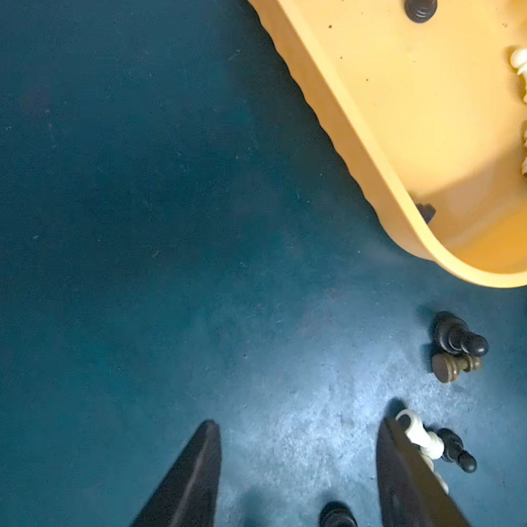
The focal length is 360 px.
sideways and vertical correction to aim the gripper at the dark pawn at (420, 2) in meters?
Right by 0.072 meters, up by 0.112 meters

From the camera, how far is the dark pawn at (420, 2) in meters?
Around 0.209 meters

